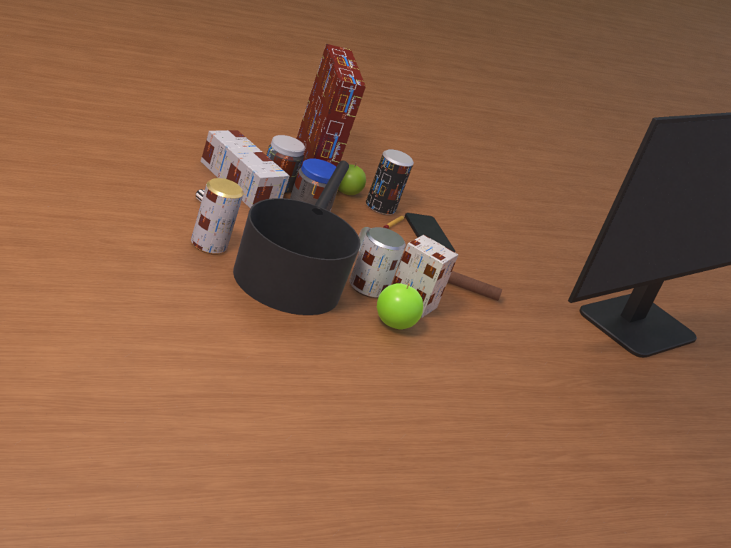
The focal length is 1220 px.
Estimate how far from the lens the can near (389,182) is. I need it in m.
2.47 m.

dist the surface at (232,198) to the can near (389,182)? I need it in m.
0.47 m.

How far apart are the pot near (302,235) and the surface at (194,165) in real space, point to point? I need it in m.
0.35 m.

